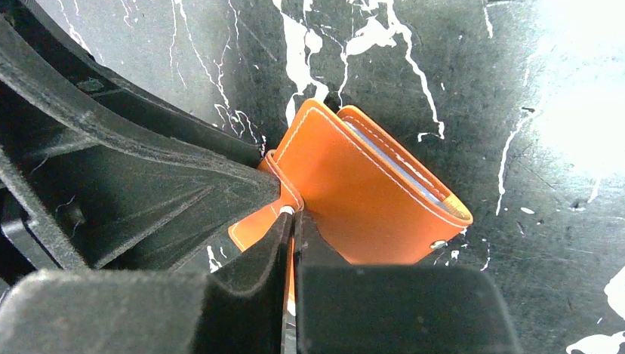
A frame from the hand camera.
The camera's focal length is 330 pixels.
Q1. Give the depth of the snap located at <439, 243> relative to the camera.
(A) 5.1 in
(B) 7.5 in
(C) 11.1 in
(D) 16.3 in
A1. A

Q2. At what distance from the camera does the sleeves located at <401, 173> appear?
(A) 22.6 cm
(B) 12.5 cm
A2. B

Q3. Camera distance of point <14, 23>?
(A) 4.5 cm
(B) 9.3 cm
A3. B

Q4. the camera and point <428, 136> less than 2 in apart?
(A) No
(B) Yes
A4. A

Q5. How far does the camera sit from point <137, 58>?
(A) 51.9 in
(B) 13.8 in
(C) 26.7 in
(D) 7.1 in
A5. D

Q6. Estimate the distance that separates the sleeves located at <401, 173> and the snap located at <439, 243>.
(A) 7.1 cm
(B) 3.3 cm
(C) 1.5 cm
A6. B

